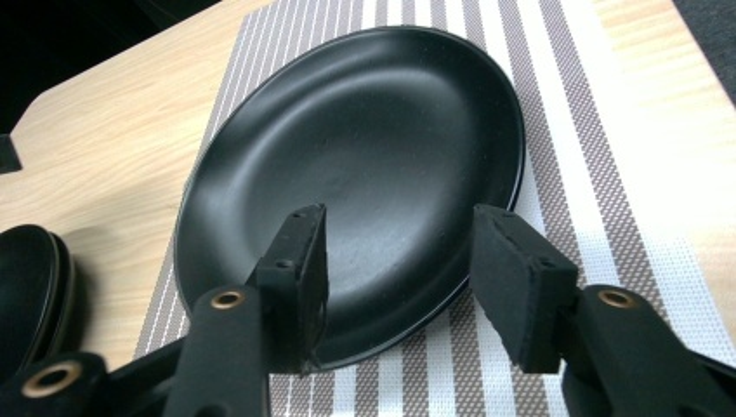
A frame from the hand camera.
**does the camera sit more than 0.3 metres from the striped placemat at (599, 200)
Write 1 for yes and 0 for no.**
0

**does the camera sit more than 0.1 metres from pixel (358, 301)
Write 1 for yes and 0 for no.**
1

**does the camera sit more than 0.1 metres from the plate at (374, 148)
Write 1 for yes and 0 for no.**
1

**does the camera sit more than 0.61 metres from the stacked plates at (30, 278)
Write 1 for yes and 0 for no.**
0

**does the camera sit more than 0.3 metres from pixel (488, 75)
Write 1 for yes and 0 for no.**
0

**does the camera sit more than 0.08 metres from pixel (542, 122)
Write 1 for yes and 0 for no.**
1

